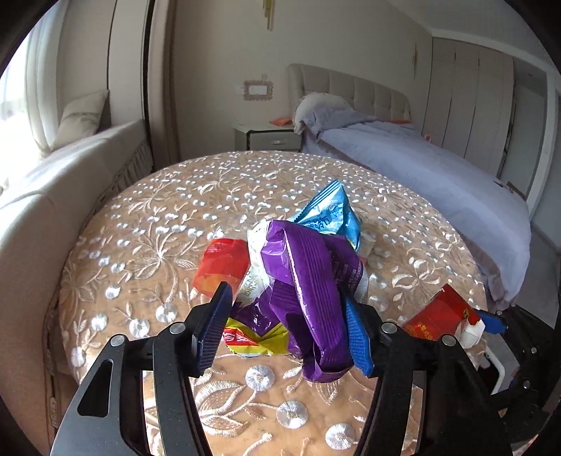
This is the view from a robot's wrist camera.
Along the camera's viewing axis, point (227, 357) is 0.160 m out.
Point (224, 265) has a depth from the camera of 0.190 m.
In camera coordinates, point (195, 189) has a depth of 0.411 m.
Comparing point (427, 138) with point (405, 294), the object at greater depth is point (427, 138).
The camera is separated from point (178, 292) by 0.210 m.
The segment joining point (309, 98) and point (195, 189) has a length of 1.586 m.
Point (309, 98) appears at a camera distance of 1.530 m.
